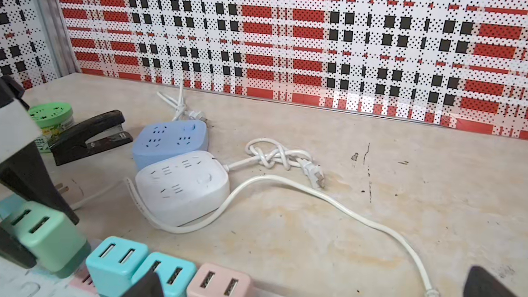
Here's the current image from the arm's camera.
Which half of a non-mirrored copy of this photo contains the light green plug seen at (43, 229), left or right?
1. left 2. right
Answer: 1
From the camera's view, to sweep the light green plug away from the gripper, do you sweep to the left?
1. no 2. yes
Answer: 2
